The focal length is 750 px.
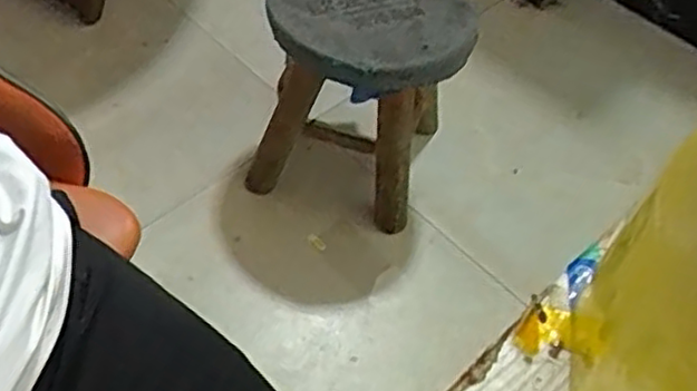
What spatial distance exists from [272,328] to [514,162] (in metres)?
0.518

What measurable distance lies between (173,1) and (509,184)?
0.688m

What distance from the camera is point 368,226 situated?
1.120 m

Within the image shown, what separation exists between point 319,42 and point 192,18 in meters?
0.547

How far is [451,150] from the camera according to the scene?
1258 millimetres

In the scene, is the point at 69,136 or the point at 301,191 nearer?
the point at 69,136

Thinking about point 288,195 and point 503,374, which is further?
point 288,195

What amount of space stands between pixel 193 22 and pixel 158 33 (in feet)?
0.232

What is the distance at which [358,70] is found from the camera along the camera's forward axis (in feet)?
2.892

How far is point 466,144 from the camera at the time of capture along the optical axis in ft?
4.149

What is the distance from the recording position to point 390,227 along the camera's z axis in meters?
1.128

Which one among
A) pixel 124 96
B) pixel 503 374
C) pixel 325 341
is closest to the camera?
pixel 503 374

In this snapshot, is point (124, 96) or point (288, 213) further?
point (124, 96)

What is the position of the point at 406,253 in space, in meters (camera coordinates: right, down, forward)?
(0.084, 0.084, 1.104)

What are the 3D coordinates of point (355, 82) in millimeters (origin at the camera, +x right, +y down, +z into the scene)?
(8, -137, 904)

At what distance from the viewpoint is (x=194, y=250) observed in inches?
40.57

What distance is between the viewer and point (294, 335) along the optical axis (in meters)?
0.997

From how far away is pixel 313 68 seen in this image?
0.909m

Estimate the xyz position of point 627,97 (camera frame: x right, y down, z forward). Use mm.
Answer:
(492, -175, 1351)

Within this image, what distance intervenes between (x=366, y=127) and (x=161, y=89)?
35.9 centimetres

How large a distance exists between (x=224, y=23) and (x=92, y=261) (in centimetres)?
93.9

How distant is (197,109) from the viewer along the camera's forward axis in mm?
1209

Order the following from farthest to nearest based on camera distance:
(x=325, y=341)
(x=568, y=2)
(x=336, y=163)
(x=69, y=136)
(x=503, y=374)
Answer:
(x=568, y=2) > (x=336, y=163) > (x=325, y=341) > (x=69, y=136) > (x=503, y=374)
